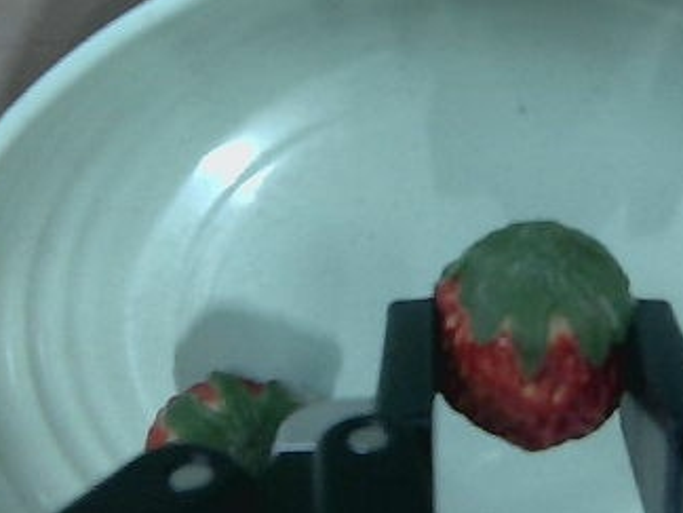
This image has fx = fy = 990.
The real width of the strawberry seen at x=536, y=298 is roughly 1.0 in.
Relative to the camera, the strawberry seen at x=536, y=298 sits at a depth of 5.5 in.
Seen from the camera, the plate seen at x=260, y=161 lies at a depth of 6.3 in.
